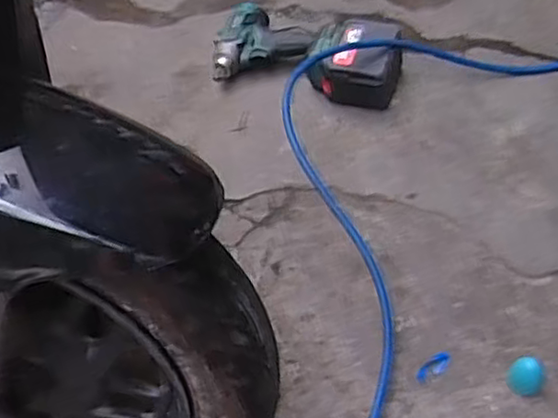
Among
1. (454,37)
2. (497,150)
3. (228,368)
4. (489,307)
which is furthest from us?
(454,37)

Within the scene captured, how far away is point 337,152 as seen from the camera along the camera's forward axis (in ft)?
3.305

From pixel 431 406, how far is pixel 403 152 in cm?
40.3

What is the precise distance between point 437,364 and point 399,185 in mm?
296

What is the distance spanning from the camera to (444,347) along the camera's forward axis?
774 millimetres

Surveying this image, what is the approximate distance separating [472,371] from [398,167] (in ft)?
1.123

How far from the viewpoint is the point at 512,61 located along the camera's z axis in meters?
1.098

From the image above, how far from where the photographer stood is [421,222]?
890 mm

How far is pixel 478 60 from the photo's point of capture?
110.2 cm

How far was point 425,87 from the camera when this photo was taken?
107.6cm

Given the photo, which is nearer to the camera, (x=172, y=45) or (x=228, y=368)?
(x=228, y=368)

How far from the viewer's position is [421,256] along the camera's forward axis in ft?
2.802

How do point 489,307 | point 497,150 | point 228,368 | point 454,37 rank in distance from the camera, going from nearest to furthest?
point 228,368 < point 489,307 < point 497,150 < point 454,37

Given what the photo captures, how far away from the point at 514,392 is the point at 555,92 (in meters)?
0.551

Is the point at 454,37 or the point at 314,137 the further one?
the point at 454,37

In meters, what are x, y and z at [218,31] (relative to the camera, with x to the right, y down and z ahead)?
(-0.098, -0.297, 1.167)

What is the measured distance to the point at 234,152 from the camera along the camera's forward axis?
106.1 centimetres

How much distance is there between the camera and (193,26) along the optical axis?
1194 millimetres

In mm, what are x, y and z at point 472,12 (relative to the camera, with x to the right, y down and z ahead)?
(363, -366, 1239)

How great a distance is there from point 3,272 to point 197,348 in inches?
5.23

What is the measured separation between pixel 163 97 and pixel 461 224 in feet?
1.797

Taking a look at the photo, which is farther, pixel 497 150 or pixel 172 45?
pixel 172 45

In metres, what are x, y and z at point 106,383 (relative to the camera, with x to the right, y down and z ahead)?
(-0.140, 0.144, 0.550)
